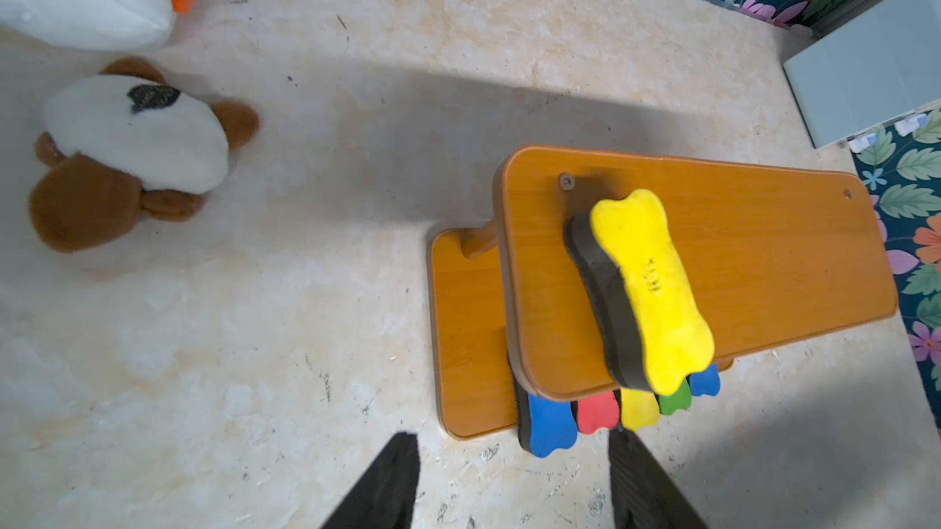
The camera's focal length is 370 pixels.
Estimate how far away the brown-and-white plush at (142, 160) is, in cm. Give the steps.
Physical size ≈ 9.1 cm
Edge pixels: (114, 62), (159, 219)
Size in pixels = √((159 - 114)² + (219 - 62)²) = 163 px
Depth = focal length · physical size / size in pixels = 370 · 9.1 / 163 = 20.7 cm
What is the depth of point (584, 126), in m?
0.374
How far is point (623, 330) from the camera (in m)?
0.143
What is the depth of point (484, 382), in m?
0.265
